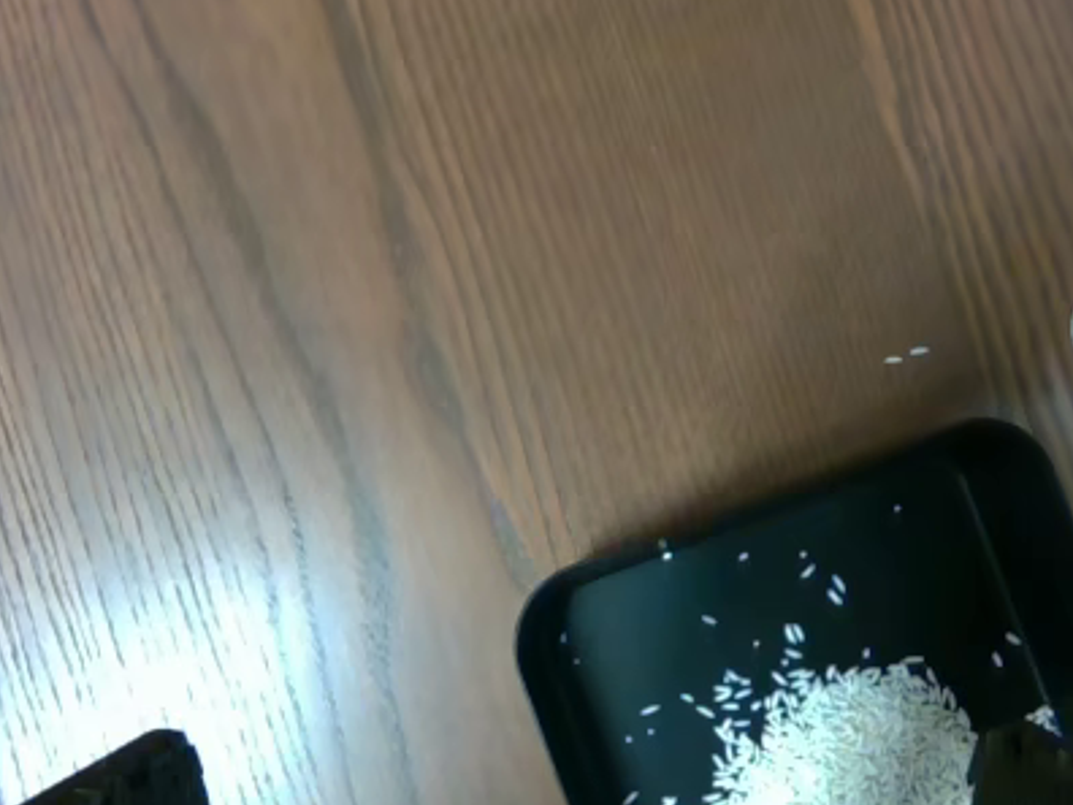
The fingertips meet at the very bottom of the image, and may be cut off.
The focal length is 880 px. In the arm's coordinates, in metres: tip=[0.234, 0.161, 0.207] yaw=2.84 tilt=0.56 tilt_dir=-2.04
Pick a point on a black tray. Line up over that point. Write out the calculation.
Black tray: at (941, 529)
Where the gripper would land: (512, 614)
Error right in the picture ≈ 0.155 m
Error up in the picture ≈ 0.031 m
Picture right, in the arm's axes = (cos(yaw), sin(yaw)) = (cos(2.84), sin(2.84)) = (-0.955, 0.297)
Picture up, in the arm's axes = (-sin(yaw), cos(yaw)) = (-0.297, -0.955)
Move = error right × picture right + error up × picture up = 0.155 × (-0.955, 0.297) + 0.031 × (-0.297, -0.955) = (-0.157, 0.016) m
Target = tip + move = (0.234, 0.161) + (-0.157, 0.016) = (0.077, 0.177) m
Distance to move = √((-0.157)² + 0.016²) = 0.158 m
Lined up already (within 0.02 m)? 0.158 ≥ 0.02, so no
